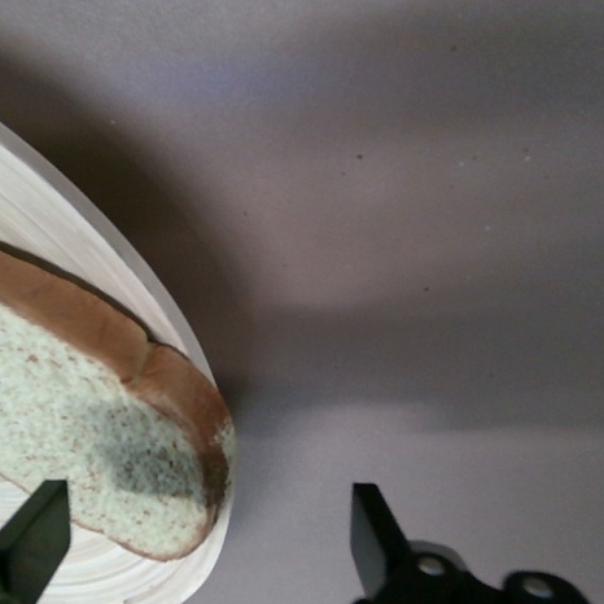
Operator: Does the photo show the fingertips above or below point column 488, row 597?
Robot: The fingertips appear above point column 488, row 597 in the photo.
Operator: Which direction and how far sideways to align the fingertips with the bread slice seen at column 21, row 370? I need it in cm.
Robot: 5.8 centimetres to the left to line up with the bread slice seen at column 21, row 370.
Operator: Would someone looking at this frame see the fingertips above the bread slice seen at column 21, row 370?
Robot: No.
